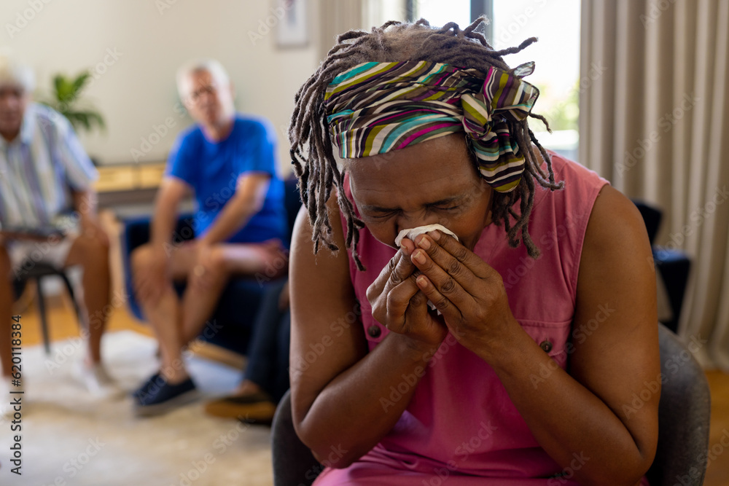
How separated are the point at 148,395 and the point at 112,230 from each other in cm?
182

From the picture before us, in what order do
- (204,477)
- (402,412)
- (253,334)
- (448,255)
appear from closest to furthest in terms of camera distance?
1. (448,255)
2. (402,412)
3. (204,477)
4. (253,334)

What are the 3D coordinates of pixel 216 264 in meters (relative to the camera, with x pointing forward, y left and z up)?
(2.69, 0.61, -0.09)

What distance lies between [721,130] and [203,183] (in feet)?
7.38

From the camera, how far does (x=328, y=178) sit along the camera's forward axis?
889 mm

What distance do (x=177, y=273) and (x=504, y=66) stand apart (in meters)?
2.28

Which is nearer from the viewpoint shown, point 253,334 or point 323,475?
point 323,475

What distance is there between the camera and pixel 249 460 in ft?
7.08

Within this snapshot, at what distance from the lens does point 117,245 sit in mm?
4176

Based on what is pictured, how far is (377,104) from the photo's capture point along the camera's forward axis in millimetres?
745

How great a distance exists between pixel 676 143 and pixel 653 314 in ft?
7.39

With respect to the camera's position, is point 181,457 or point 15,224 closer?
point 181,457

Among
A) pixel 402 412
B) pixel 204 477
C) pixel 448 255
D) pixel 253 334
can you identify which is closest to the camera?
pixel 448 255

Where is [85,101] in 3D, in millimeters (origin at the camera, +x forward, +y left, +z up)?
(4527, 1941, 984)

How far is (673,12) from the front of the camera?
2727 mm

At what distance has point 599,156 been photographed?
301 cm

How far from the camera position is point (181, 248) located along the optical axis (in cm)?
283

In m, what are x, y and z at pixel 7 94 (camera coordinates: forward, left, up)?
(2.85, 1.56, 0.65)

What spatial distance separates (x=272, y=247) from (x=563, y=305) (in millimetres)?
2038

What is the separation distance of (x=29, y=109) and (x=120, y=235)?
27.7 inches

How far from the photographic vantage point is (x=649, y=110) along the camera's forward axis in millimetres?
2836

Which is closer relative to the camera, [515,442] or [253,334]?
[515,442]

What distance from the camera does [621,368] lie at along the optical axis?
81cm
